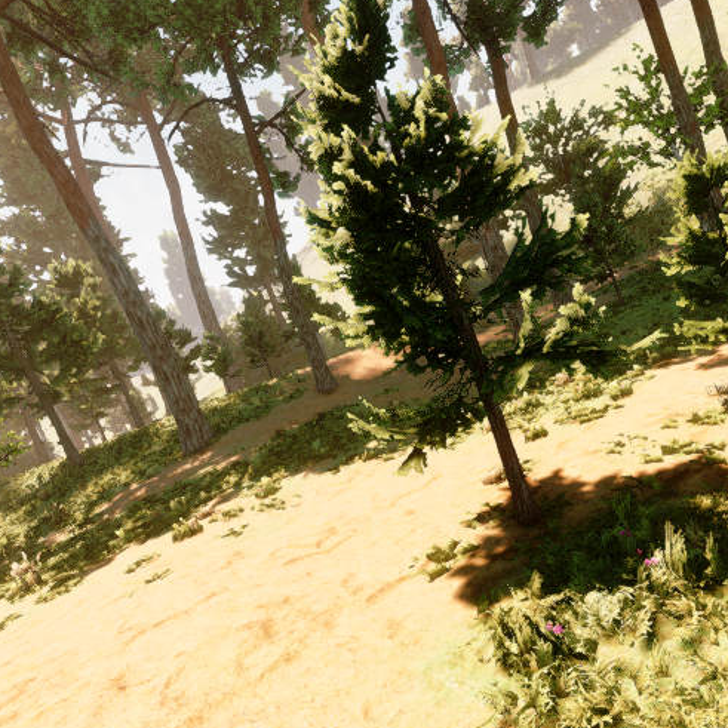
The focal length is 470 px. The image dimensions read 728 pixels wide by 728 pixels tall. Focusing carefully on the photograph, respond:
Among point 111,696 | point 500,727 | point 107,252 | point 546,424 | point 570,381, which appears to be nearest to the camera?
point 500,727

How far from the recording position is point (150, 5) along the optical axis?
16.0 metres

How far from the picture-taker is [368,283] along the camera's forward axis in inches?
187

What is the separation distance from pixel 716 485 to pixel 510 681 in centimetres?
326

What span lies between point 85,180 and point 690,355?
151 ft

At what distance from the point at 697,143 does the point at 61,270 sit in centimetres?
3315

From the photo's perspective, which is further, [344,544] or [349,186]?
[344,544]

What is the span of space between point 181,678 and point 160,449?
16665mm

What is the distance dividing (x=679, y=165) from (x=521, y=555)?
19.4ft

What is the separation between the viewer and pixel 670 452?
596 centimetres

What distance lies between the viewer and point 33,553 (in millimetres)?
14790

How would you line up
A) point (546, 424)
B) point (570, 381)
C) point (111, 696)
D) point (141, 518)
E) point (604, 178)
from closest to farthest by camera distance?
point (111, 696), point (546, 424), point (570, 381), point (141, 518), point (604, 178)

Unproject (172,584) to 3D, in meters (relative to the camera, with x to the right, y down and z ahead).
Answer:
(-2.83, 3.31, 7.18)

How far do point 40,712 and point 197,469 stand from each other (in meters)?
11.4

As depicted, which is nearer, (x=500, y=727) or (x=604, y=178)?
(x=500, y=727)

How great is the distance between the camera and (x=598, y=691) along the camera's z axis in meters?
2.89

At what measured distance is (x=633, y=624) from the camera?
3330 millimetres

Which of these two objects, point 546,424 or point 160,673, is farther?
point 546,424

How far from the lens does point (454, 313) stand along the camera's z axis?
5517 mm

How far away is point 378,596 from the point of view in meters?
5.33

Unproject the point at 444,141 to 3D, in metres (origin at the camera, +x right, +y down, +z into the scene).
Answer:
(0.84, -2.28, 4.93)

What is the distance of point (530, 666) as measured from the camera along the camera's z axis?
3.46 metres

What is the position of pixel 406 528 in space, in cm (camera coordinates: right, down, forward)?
(66, 247, 696)
